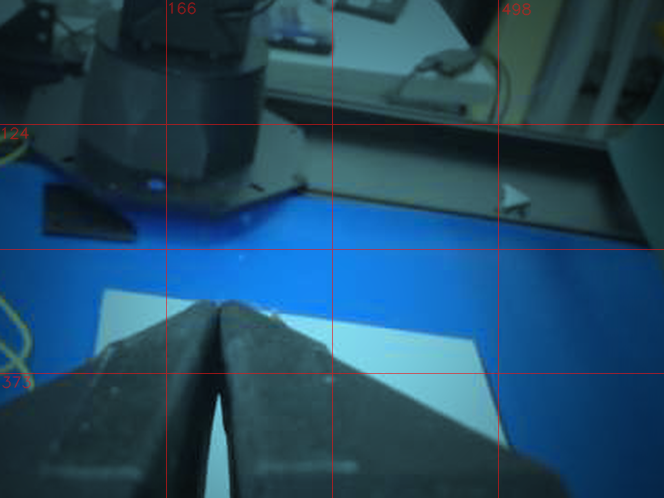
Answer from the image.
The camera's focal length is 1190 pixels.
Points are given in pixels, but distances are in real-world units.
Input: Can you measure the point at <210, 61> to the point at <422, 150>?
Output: 26.0 centimetres.
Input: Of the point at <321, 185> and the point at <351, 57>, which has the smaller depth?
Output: The point at <321, 185>.
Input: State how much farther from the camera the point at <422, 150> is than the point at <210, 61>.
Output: 21.8 centimetres.
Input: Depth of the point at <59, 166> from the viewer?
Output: 71.4 centimetres.
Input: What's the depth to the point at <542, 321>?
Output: 72.3 centimetres.
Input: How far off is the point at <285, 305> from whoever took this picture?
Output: 67.8 centimetres.
